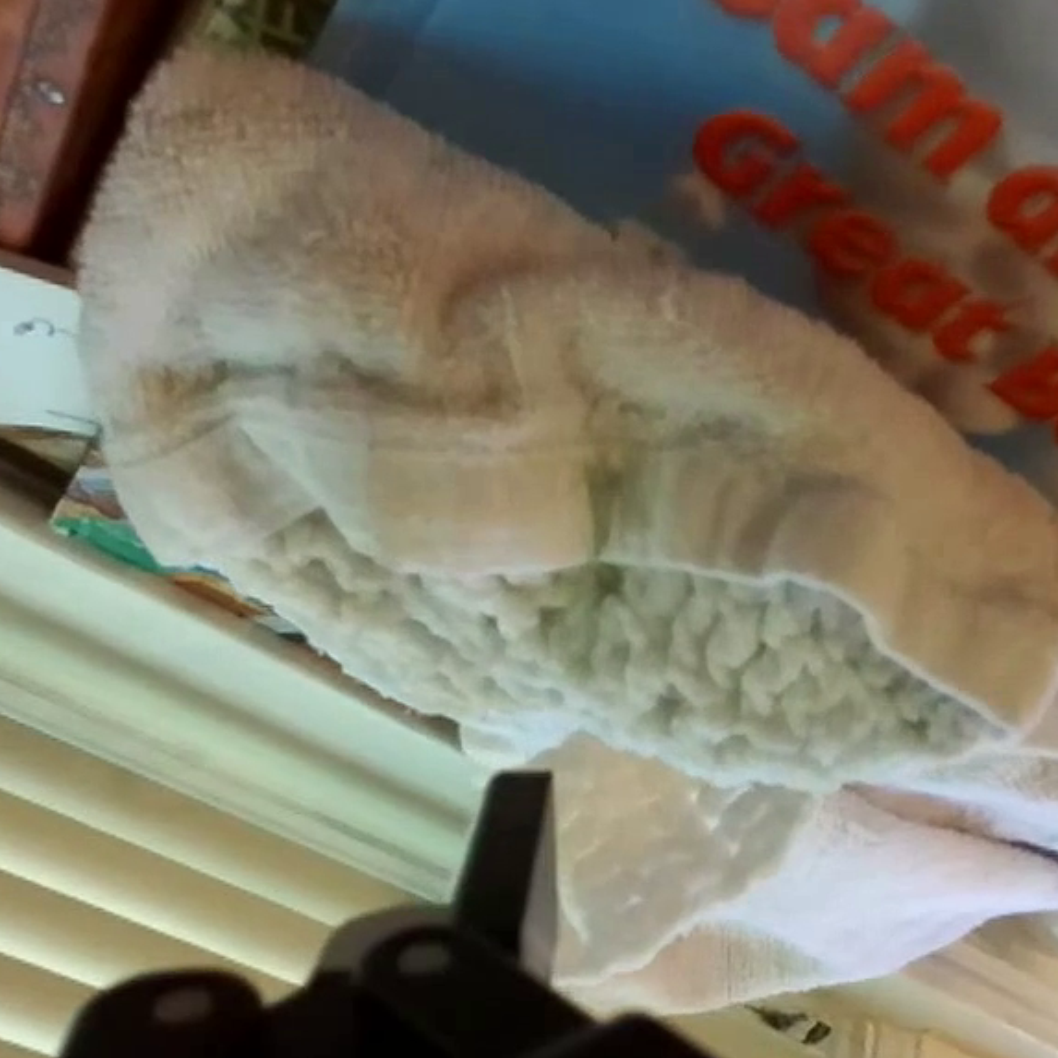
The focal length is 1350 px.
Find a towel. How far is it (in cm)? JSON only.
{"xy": [584, 495], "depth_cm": 19.3}
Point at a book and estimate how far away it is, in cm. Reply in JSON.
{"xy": [913, 139], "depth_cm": 18.5}
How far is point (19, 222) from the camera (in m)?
0.251
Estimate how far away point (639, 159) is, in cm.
19.7
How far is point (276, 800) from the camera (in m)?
0.390
